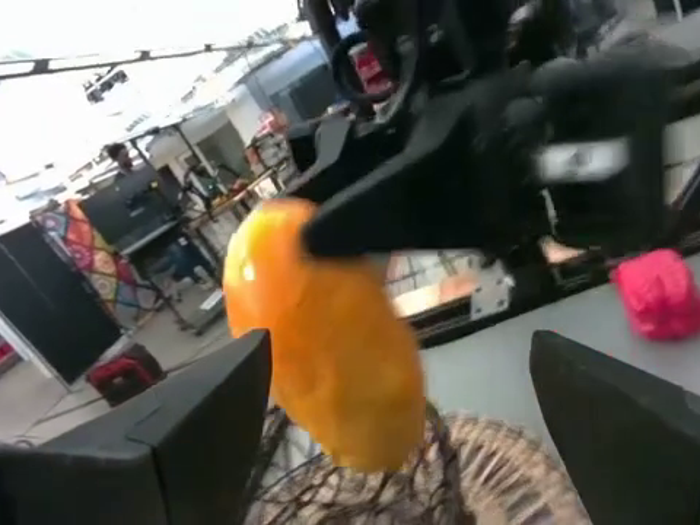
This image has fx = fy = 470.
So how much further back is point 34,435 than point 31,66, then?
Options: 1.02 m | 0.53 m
0.53 m
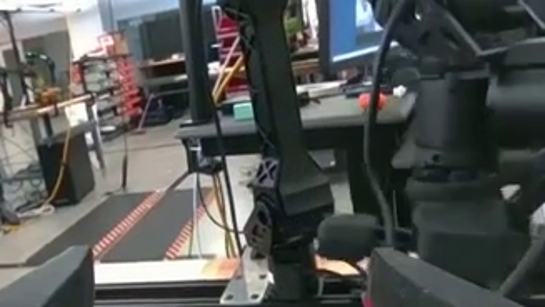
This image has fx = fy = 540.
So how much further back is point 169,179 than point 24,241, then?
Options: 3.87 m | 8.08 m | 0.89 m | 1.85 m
0.89 m
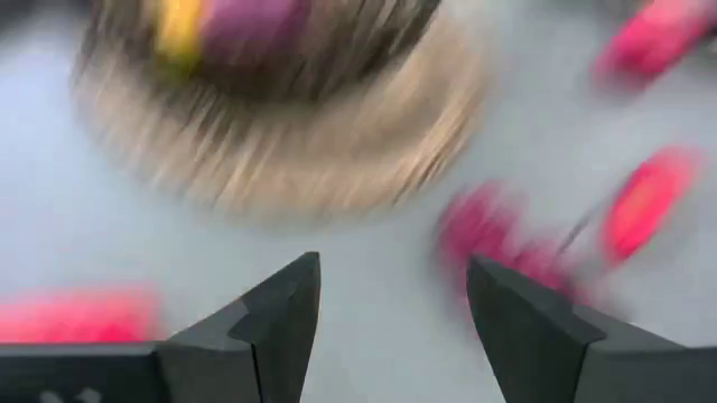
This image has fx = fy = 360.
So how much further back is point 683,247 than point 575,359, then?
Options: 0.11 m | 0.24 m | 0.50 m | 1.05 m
0.24 m
